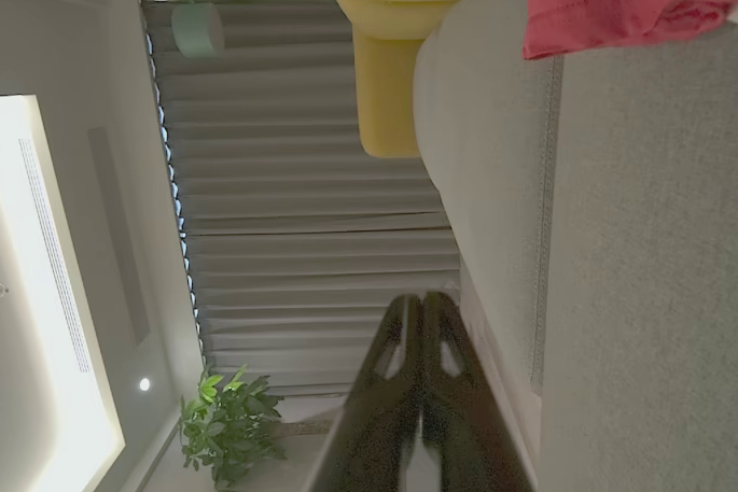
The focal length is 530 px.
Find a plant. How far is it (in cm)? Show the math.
Pixel: (231, 417)
Endpoints: (182, 440), (274, 429)
Apparent span = √((274 − 182)² + (440 − 429)²) = 93 px
True span ≈ 58.5 cm
Distance from the camera = focal length × true span / apparent span = 530 × 58.5 / 93 = 333.4 cm
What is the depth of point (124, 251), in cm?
367.3
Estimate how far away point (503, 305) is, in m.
0.692
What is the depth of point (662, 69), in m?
0.214
